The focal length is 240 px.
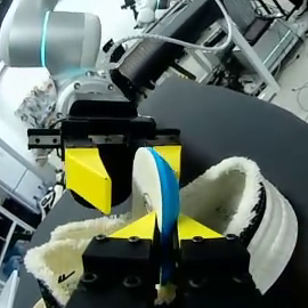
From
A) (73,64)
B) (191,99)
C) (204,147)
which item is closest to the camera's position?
(204,147)

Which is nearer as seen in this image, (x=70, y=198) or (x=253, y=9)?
(x=70, y=198)

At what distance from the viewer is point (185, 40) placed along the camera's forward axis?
112.0 cm

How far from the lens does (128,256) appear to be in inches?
2.99

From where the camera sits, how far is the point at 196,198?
0.143m

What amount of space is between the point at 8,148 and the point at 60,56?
15.067ft

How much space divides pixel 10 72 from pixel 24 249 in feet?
11.354

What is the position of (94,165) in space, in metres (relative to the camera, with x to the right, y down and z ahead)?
(-0.035, 0.007, 0.138)

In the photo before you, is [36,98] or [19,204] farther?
[36,98]

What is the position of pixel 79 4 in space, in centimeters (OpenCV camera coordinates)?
(-146.9, -278.5, 377.0)

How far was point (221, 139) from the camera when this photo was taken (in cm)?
24.9

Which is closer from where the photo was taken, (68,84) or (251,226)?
(251,226)

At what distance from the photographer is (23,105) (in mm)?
4499

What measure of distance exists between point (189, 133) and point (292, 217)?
0.676 ft

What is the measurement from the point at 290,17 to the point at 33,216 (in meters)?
4.184

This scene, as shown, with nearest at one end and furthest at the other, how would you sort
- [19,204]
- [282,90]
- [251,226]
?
[251,226] < [282,90] < [19,204]

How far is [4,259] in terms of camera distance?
246.8 centimetres

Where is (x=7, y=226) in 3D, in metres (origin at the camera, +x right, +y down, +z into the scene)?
(-2.137, 1.109, 2.953)

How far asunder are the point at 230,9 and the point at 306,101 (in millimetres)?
882

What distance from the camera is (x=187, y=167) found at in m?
0.269

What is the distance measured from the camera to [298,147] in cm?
16.1

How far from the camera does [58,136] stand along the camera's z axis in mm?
189

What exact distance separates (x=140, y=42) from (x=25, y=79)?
421.9 cm
